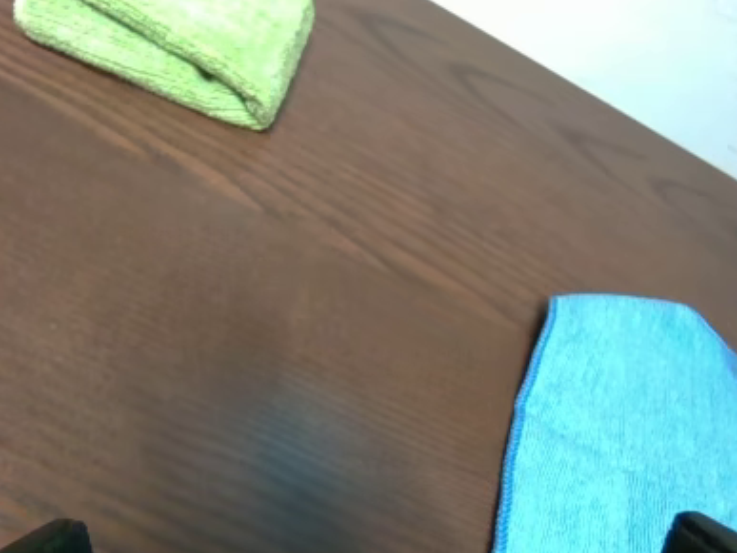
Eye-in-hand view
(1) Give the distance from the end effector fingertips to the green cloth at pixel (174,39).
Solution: about 0.293 m
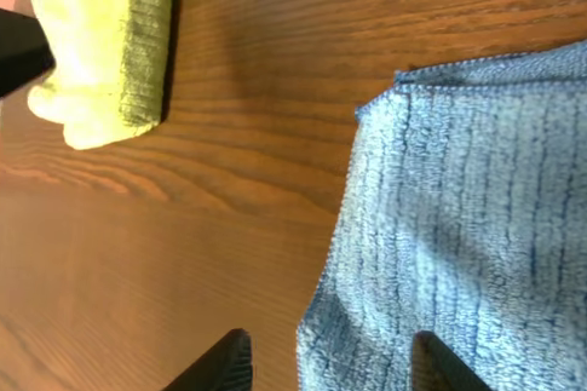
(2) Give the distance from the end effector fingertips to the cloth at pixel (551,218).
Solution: about 0.086 m
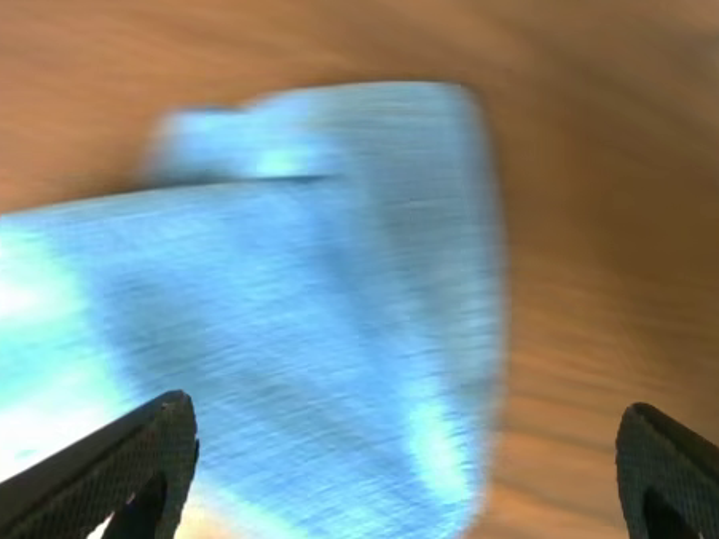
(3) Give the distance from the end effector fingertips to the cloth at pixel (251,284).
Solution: about 0.140 m
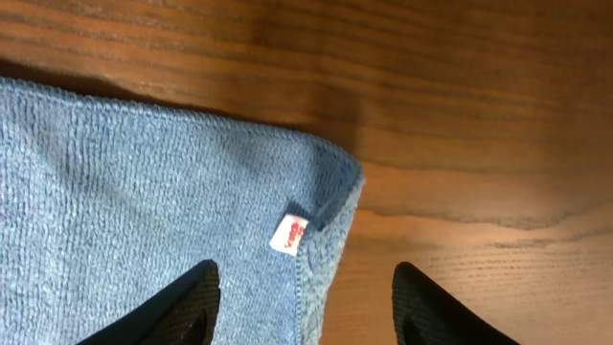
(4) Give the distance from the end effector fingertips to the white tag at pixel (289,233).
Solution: about 0.051 m
